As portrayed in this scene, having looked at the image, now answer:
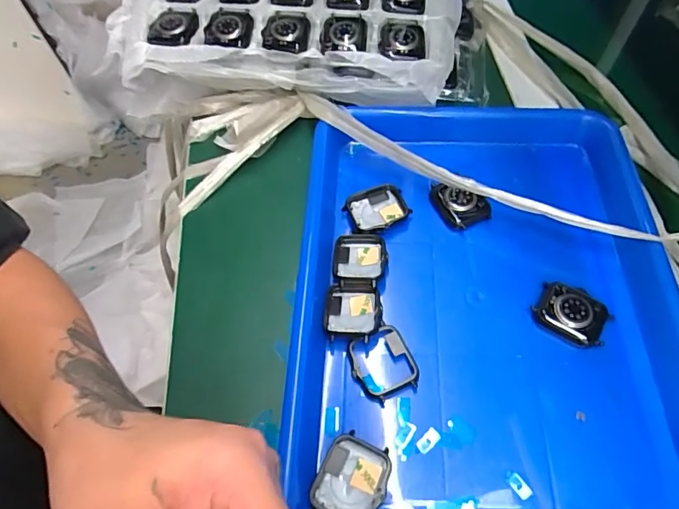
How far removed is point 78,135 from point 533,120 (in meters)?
1.317

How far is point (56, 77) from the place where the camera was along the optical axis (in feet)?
4.070

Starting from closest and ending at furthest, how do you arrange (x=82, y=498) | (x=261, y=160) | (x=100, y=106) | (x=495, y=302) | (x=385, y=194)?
(x=82, y=498) → (x=495, y=302) → (x=385, y=194) → (x=261, y=160) → (x=100, y=106)

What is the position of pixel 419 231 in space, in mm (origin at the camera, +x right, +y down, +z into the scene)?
(62, -18, 360)

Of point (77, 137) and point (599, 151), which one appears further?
point (77, 137)

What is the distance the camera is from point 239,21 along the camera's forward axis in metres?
0.401

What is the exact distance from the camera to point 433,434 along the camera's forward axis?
27.9cm

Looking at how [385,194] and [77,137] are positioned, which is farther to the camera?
[77,137]

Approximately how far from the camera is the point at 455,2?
40.8 centimetres

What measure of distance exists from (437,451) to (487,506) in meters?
0.040

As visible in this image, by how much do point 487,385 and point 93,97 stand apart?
4.680 feet

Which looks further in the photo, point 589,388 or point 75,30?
point 75,30

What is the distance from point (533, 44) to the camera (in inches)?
17.86

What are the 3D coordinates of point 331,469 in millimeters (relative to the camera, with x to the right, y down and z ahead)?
(-4, 127, 273)

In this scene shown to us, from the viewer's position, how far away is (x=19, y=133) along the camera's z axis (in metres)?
1.279

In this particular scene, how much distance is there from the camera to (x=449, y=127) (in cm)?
39.5

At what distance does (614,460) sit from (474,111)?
27.5 centimetres

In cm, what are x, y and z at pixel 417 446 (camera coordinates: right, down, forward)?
(4.7, 11.6, 27.8)

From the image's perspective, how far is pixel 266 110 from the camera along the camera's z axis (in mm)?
407

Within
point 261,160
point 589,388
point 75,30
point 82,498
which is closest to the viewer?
point 82,498

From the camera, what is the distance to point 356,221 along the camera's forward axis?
359 mm

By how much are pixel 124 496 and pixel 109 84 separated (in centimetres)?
148.8

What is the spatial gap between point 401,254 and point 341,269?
47mm
